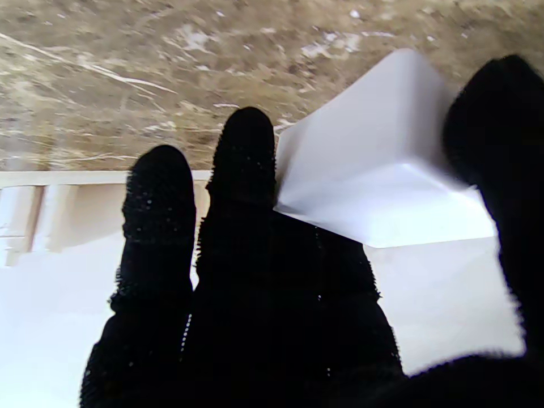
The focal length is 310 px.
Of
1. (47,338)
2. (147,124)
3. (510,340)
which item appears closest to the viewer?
(147,124)

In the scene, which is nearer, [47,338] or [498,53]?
[498,53]

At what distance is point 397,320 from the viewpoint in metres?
0.574

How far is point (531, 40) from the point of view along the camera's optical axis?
21.7cm

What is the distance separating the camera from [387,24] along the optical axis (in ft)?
0.696

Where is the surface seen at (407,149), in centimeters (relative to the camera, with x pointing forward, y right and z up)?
(6.8, 3.1, 1.2)

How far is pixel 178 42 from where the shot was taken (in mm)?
244

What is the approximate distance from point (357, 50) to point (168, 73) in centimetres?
16.8

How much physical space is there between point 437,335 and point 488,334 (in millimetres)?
93

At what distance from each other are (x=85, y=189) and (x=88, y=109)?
391mm

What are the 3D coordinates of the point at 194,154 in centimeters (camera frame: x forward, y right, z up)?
(49.4, -12.0, 7.7)

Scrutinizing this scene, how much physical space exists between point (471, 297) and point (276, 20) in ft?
1.955

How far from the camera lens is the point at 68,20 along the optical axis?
0.747 feet

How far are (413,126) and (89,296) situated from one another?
2.363ft

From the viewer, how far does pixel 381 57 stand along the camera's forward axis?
246mm

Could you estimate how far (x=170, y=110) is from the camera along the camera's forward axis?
0.356 metres

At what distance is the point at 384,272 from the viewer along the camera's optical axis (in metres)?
0.595

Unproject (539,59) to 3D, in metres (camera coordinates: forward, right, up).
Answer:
(0.237, 0.221, 0.119)

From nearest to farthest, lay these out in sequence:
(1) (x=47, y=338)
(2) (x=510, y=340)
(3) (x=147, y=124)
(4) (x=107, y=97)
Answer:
(4) (x=107, y=97) < (3) (x=147, y=124) < (2) (x=510, y=340) < (1) (x=47, y=338)

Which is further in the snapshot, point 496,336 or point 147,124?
point 496,336

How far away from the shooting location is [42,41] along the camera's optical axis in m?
0.251

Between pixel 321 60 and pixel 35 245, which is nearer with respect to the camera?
pixel 321 60

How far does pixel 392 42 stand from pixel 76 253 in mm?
691
